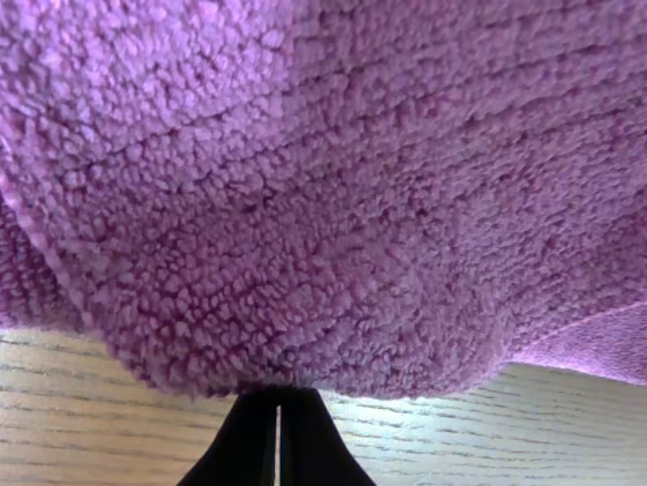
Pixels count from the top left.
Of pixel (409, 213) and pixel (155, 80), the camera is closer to pixel (155, 80).
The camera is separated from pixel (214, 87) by 7.1 centimetres.
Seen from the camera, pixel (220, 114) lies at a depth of 7.4 centimetres.
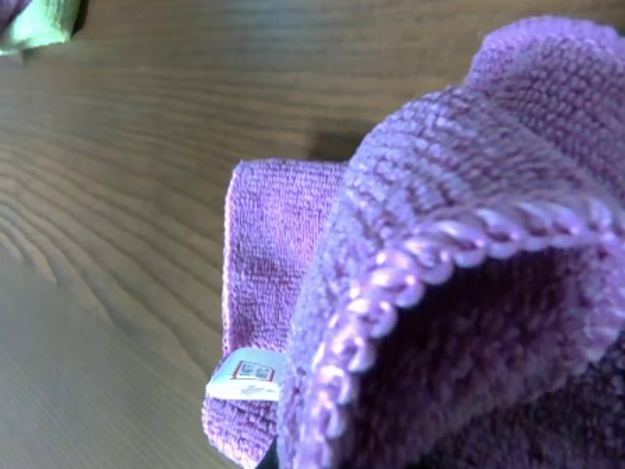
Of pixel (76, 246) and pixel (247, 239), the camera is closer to pixel (247, 239).
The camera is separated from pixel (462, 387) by 7.2 centimetres.
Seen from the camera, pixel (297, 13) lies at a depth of 18.5 centimetres.
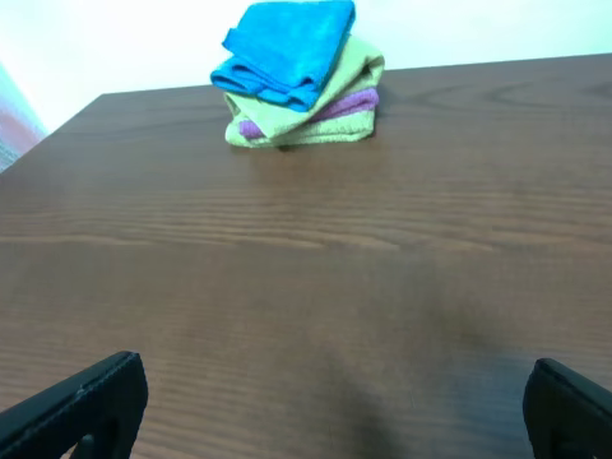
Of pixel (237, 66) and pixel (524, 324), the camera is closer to pixel (524, 324).
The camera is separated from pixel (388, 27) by 56.3 centimetres.
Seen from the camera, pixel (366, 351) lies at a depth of 25.9 centimetres.
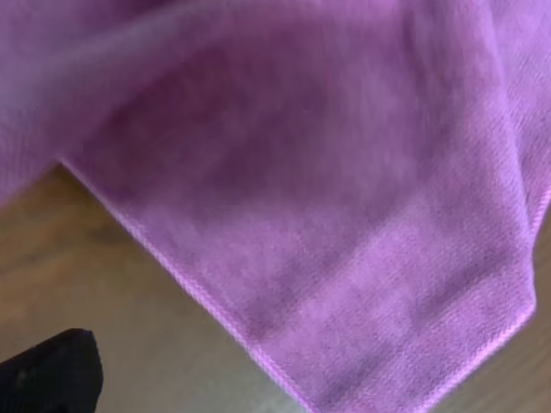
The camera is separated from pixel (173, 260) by 18.8 centimetres.
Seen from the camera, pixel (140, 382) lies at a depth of 18.8 centimetres.
